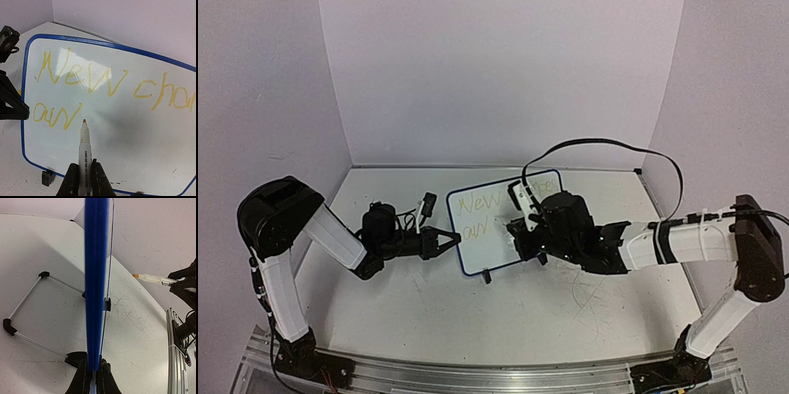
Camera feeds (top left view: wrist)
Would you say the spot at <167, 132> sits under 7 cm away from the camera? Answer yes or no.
No.

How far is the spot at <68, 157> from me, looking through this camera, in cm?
19.2 cm.

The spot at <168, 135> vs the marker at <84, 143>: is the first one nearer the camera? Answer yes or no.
No.

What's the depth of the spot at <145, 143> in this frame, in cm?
16.7 cm.

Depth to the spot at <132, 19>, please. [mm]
461 mm.

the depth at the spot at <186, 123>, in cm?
15.3 cm.

